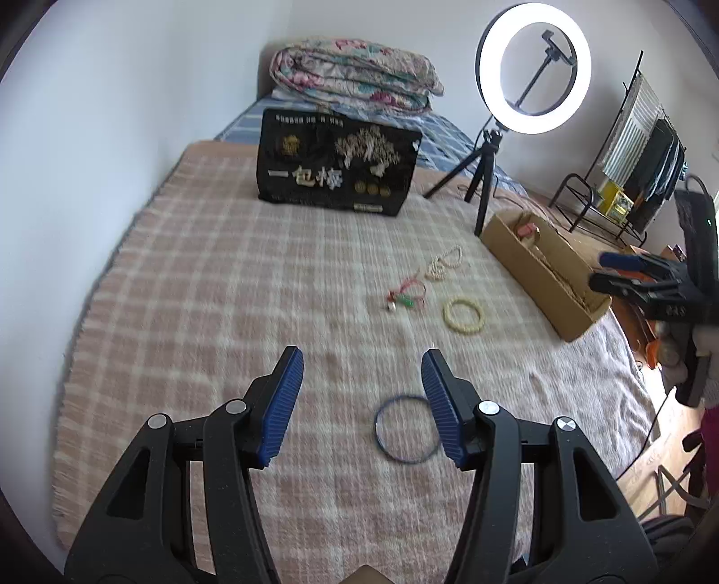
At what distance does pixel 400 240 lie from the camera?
0.419 m

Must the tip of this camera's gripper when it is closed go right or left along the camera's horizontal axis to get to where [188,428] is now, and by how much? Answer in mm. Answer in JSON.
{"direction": "left", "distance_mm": 54}

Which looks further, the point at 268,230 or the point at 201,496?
the point at 268,230

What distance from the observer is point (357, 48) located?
2.674ft

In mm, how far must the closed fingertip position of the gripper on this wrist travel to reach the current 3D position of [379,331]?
170

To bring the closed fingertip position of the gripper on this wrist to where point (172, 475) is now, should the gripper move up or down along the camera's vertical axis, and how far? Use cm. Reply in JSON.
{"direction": "down", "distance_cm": 1.8}

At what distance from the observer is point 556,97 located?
129.1 cm

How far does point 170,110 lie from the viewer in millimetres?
336

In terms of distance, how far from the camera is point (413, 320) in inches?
12.59

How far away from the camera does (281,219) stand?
1.266ft

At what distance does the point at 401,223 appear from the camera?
45.0cm

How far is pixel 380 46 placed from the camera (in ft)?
2.753

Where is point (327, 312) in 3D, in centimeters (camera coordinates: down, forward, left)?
(3.2, 29.9, 3.5)

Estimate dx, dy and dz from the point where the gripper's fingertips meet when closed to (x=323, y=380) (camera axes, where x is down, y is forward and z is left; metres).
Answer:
(0.057, 0.117, 0.034)

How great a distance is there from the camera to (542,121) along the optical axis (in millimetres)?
365

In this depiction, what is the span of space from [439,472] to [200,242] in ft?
1.256

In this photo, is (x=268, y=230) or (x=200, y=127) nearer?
(x=268, y=230)

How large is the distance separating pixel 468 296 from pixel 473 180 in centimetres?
29.8

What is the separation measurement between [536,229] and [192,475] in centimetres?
61.8

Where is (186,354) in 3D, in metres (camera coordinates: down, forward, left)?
(0.069, 0.224, 0.168)

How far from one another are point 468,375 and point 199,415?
278 mm

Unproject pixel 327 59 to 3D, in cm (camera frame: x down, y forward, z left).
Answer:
(-90.0, 84.2, 13.3)

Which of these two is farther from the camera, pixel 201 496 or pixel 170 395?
pixel 170 395

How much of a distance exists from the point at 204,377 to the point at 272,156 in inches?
12.09

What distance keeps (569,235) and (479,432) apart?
6.982 ft

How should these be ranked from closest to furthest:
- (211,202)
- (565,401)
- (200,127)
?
1. (565,401)
2. (211,202)
3. (200,127)

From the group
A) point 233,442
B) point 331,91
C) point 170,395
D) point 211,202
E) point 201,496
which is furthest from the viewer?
point 331,91
